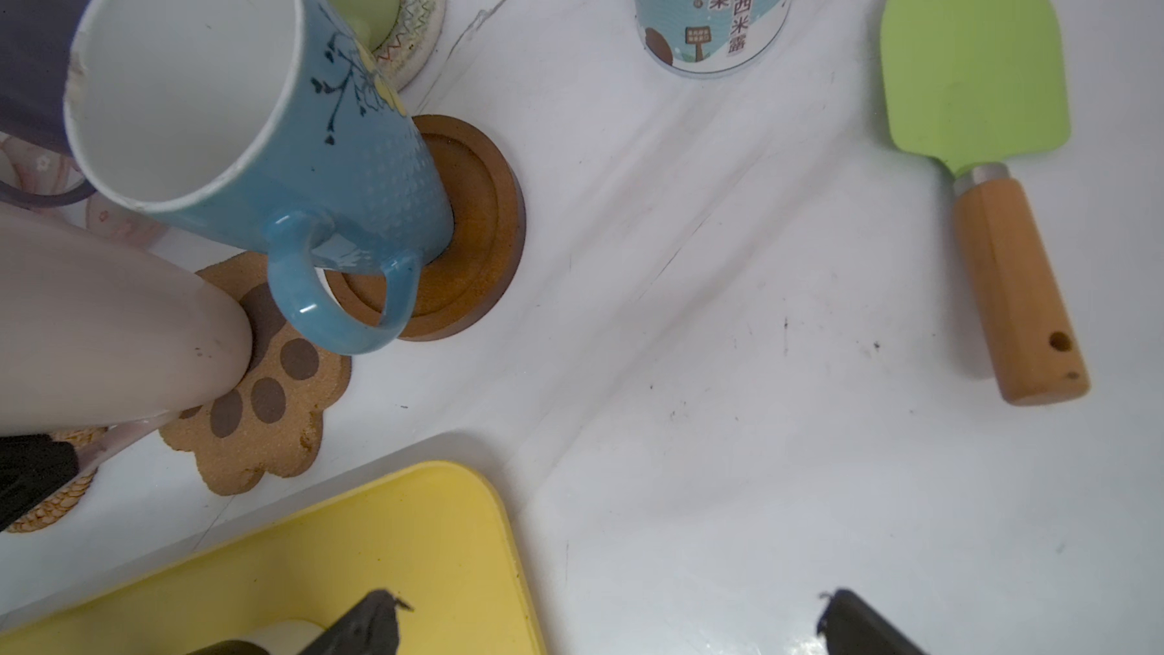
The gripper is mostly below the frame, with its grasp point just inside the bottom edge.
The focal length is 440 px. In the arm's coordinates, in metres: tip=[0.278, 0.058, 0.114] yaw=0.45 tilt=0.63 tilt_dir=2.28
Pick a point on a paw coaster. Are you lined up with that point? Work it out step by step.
Paw coaster: pixel (270, 409)
Where the gripper would land, going straight down: (643, 520)
Gap right in the image ≈ -0.193 m
Gap up in the image ≈ 0.049 m
Image right, in the arm's axes = (cos(yaw), sin(yaw)) = (cos(0.45), sin(0.45)) = (0.900, 0.435)
Image up, in the arm's axes = (-sin(yaw), cos(yaw)) = (-0.435, 0.900)
Move = gap right × image right + gap up × image up = -0.193 × (0.900, 0.435) + 0.049 × (-0.435, 0.900) = (-0.195, -0.040) m
New position = tip + move = (0.278, 0.058) + (-0.195, -0.040) = (0.083, 0.018) m
Length of the move = √((-0.195)² + (-0.040)²) = 0.199 m
Lined up (within 0.02 m)? 0.199 ≥ 0.02, so no
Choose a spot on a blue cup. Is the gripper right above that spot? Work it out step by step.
Blue cup: pixel (270, 134)
Where the gripper would land, going straight down: (643, 520)
Gap right in the image ≈ -0.085 m
Gap up in the image ≈ 0.110 m
Image right, in the arm's axes = (cos(yaw), sin(yaw)) = (cos(0.45), sin(0.45)) = (0.900, 0.435)
Image up, in the arm's axes = (-sin(yaw), cos(yaw)) = (-0.435, 0.900)
Move = gap right × image right + gap up × image up = -0.085 × (0.900, 0.435) + 0.110 × (-0.435, 0.900) = (-0.124, 0.062) m
New position = tip + move = (0.278, 0.058) + (-0.124, 0.062) = (0.154, 0.120) m
Length of the move = √((-0.124)² + 0.062²) = 0.139 m
Lined up (within 0.02 m)? 0.139 ≥ 0.02, so no
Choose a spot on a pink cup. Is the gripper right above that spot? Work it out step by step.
Pink cup: pixel (102, 322)
Where the gripper would land, going straight down: (643, 520)
Gap right in the image ≈ -0.187 m
Gap up in the image ≈ 0.075 m
Image right, in the arm's axes = (cos(yaw), sin(yaw)) = (cos(0.45), sin(0.45)) = (0.900, 0.435)
Image up, in the arm's axes = (-sin(yaw), cos(yaw)) = (-0.435, 0.900)
Move = gap right × image right + gap up × image up = -0.187 × (0.900, 0.435) + 0.075 × (-0.435, 0.900) = (-0.201, -0.014) m
New position = tip + move = (0.278, 0.058) + (-0.201, -0.014) = (0.077, 0.044) m
Length of the move = √((-0.201)² + (-0.014)²) = 0.201 m
Lined up (within 0.02 m)? 0.201 ≥ 0.02, so no
